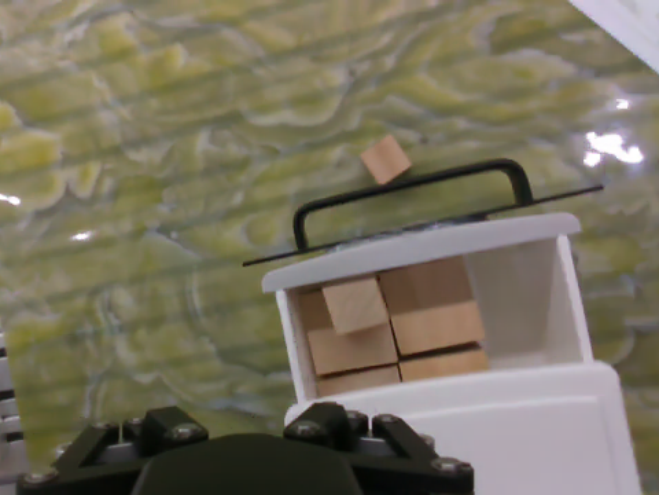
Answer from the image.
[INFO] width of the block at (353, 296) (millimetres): 30
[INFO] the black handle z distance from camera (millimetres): 350
